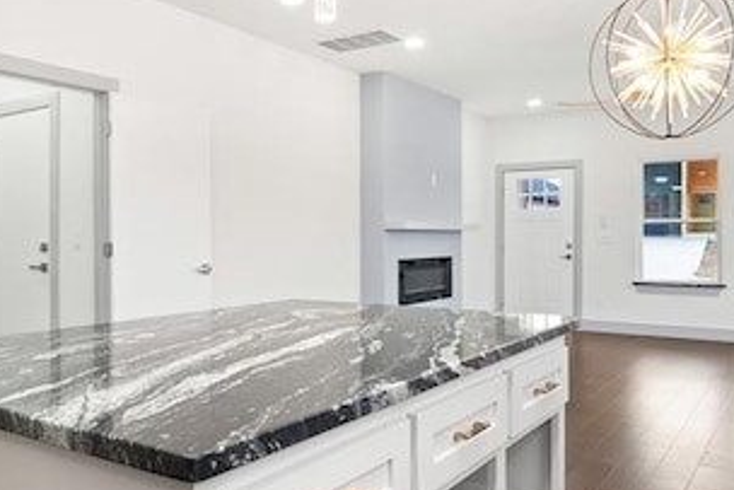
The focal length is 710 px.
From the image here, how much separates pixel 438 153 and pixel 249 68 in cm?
272

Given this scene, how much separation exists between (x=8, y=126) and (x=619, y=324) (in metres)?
6.73

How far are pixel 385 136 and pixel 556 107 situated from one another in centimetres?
289

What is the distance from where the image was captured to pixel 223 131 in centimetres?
487

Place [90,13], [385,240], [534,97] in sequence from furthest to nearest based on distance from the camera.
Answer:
[534,97]
[385,240]
[90,13]

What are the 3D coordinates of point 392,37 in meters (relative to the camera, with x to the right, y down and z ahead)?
(0.17, -1.54, 5.30)

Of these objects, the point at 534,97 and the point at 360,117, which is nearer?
the point at 360,117

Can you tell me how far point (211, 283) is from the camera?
4658 mm

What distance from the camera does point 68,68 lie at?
374cm

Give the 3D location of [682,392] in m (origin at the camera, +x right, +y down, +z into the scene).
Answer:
(2.23, 1.05, 5.42)

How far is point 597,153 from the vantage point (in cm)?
853

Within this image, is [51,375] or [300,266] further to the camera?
[300,266]

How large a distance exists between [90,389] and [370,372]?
0.49 meters

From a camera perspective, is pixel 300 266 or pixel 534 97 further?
pixel 534 97

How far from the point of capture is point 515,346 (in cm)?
168

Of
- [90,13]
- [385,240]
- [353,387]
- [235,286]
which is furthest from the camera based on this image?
[385,240]

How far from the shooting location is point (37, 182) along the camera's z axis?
14.6ft

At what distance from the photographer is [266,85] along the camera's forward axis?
5.29 meters

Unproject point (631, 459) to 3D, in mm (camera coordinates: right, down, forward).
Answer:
(1316, 1085, 3801)

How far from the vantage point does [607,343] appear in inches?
300

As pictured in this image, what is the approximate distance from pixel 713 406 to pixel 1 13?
4.94m

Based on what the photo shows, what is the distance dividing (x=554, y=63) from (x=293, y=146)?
7.94 feet

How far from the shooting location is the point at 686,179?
8.16 metres
